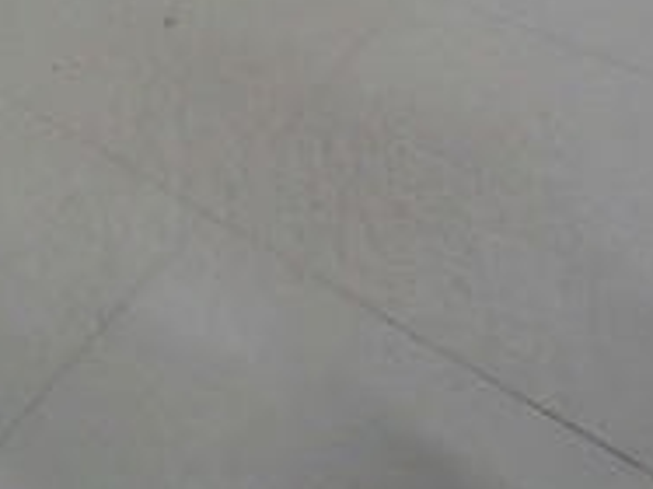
1. the depth at pixel (518, 141), in inches? Answer in JSON.
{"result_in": 7.5}
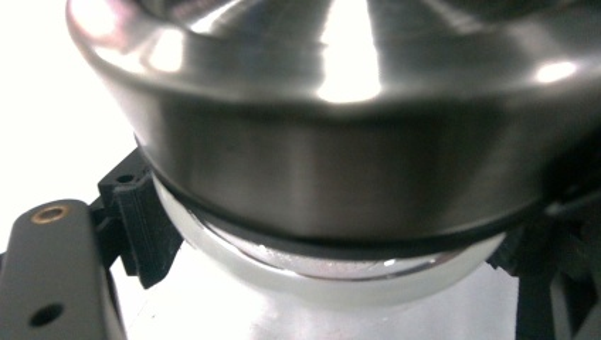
2. the depth at pixel (579, 275), in inches? Answer in JSON.
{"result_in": 2.6}
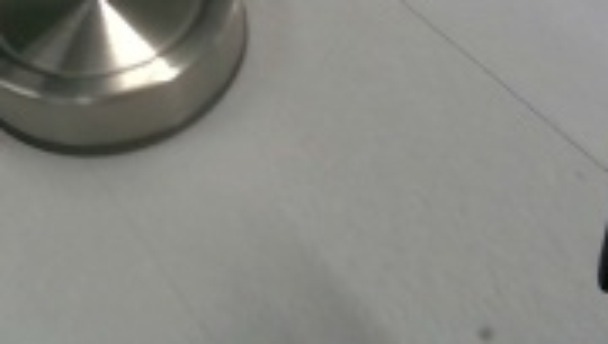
3. the depth at pixel (349, 190), in inches? Answer in JSON.
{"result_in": 6.7}
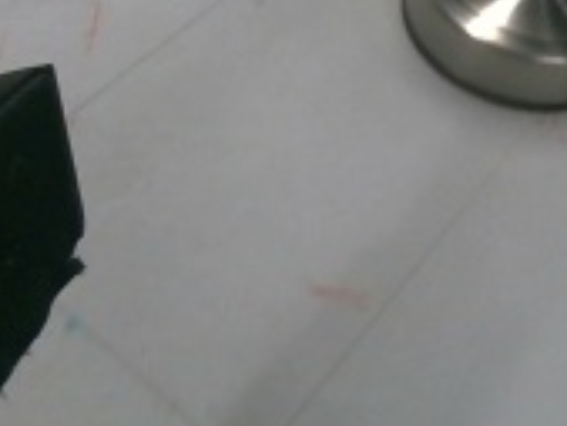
4. the depth at pixel (508, 196), in inches? Answer in JSON.
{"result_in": 7.0}
